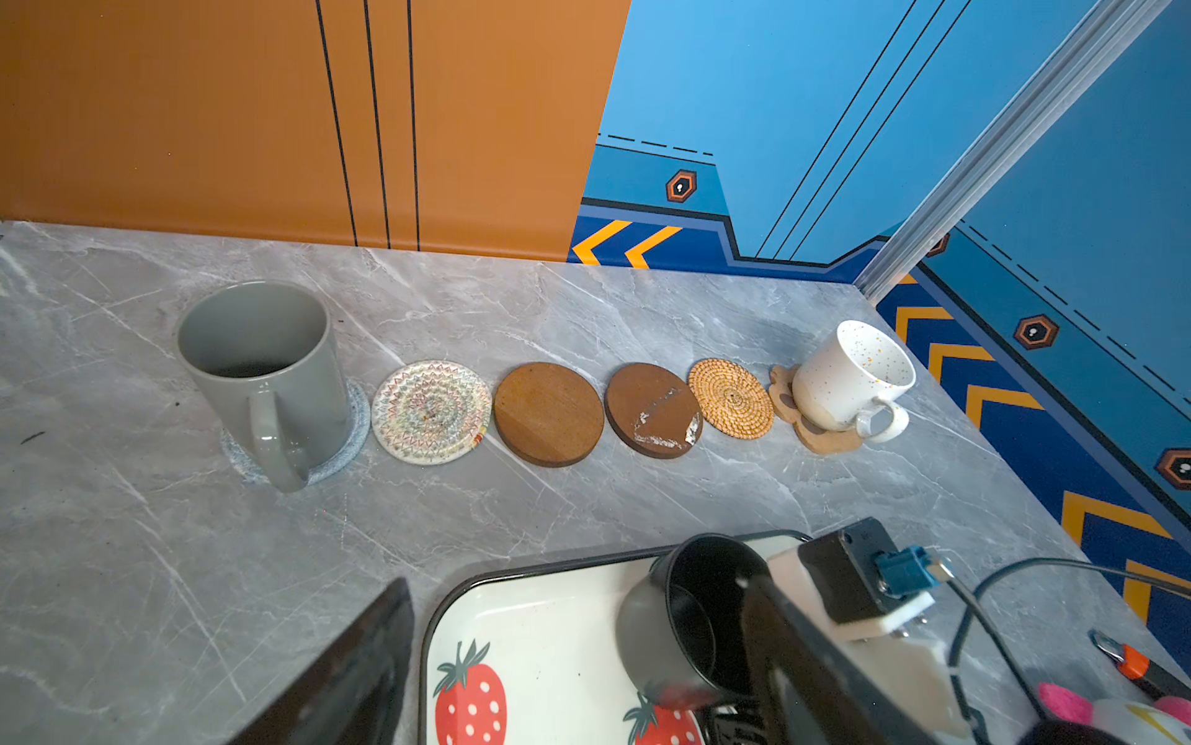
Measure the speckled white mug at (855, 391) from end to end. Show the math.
Physical size ≈ 12.1 cm
Endpoints: (832, 429), (890, 337)
Apparent size = sqrt((890 - 832)^2 + (429 - 337)^2) = 109 px
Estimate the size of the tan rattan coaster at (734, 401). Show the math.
Physical size ≈ 10.4 cm
Endpoints: (712, 359), (752, 439)
Apparent size = sqrt((752 - 712)^2 + (439 - 359)^2) = 89 px
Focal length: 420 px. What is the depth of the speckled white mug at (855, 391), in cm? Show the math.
Distance from the camera = focal length * physical size / apparent size = 420 * 12.1 / 109 = 46.6 cm
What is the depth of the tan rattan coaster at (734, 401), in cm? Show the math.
Distance from the camera = focal length * physical size / apparent size = 420 * 10.4 / 89 = 49.1 cm
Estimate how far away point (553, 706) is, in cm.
27.7
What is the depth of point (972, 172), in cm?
63.2
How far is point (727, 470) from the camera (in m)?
0.433
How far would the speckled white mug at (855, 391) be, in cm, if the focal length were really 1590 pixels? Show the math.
Distance from the camera = focal length * physical size / apparent size = 1590 * 12.1 / 109 = 176.5 cm
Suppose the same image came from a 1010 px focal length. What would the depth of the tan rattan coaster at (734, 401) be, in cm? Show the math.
Distance from the camera = focal length * physical size / apparent size = 1010 * 10.4 / 89 = 118.0 cm
